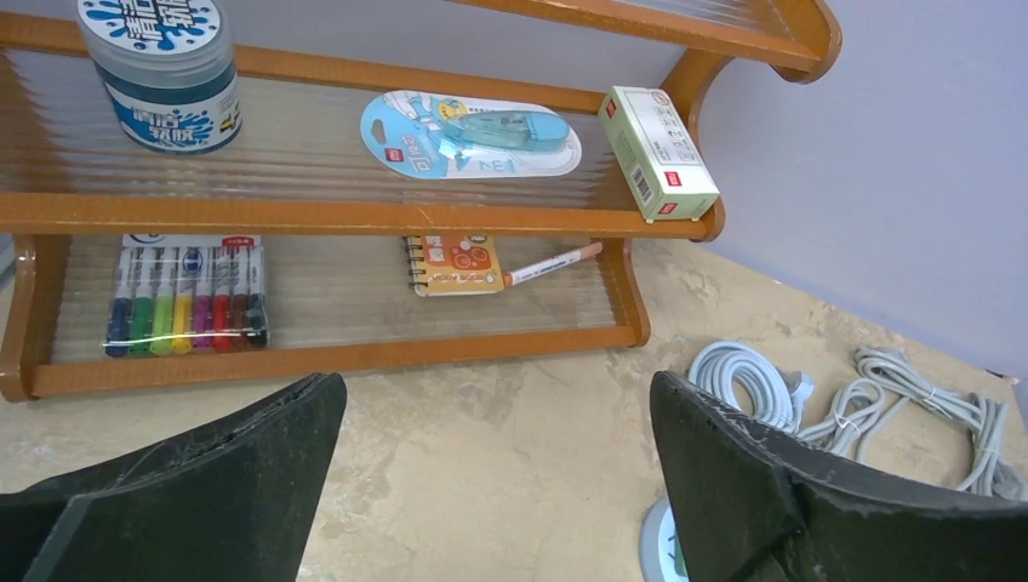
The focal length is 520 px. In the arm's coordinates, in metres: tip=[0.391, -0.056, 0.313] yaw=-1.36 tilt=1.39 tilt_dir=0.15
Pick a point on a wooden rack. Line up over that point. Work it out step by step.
Wooden rack: pixel (783, 33)
Going straight down, the gripper lands at: (377, 525)
Offset right in the picture ≈ 0.193 m
Offset up in the picture ≈ 0.273 m
Picture right, in the arm's axes = (cos(yaw), sin(yaw)) = (cos(-1.36), sin(-1.36)) = (0.209, -0.978)
Picture up, in the arm's axes = (-sin(yaw), cos(yaw)) = (0.978, 0.209)
Move = offset right × picture right + offset up × picture up = 0.193 × (0.209, -0.978) + 0.273 × (0.978, 0.209) = (0.307, -0.132) m
New position = tip + move = (0.391, -0.056) + (0.307, -0.132) = (0.698, -0.188) m
Length of the move = √(0.307² + (-0.132)²) = 0.334 m
Lined up before moving (within 0.02 m)? 0.334 ≥ 0.02, so no
